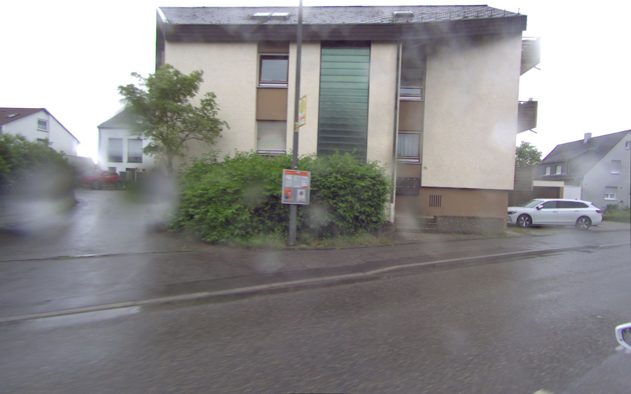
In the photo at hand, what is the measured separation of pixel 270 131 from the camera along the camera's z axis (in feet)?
44.2

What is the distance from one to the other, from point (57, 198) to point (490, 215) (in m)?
16.4

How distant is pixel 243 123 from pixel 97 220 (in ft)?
20.2

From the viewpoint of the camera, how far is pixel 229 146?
13329 millimetres

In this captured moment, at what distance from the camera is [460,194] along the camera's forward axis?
14.3m

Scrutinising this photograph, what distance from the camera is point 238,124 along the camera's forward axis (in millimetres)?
13320

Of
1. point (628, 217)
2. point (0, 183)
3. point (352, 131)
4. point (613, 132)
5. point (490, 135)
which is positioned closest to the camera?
point (0, 183)

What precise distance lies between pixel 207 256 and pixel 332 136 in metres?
7.09

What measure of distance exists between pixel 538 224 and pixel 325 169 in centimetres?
1425

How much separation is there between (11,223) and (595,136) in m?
48.8

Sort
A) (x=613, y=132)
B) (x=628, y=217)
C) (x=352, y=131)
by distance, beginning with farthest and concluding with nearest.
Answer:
(x=613, y=132) > (x=628, y=217) > (x=352, y=131)

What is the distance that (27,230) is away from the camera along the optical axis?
952 cm

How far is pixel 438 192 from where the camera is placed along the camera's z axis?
47.3 ft

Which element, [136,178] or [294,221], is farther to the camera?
[136,178]

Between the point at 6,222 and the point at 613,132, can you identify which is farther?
the point at 613,132

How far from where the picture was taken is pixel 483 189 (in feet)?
46.8

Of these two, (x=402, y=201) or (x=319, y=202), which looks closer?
(x=319, y=202)

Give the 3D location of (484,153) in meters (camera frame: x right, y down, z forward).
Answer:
(7.24, -1.91, 14.08)

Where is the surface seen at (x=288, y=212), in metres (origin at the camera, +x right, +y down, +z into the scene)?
(-0.80, 0.34, 8.74)

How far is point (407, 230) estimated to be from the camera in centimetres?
1236

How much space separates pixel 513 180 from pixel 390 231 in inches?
314

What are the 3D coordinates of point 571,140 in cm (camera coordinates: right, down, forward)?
(3117, -699, 3984)

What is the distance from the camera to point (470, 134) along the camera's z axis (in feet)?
46.3
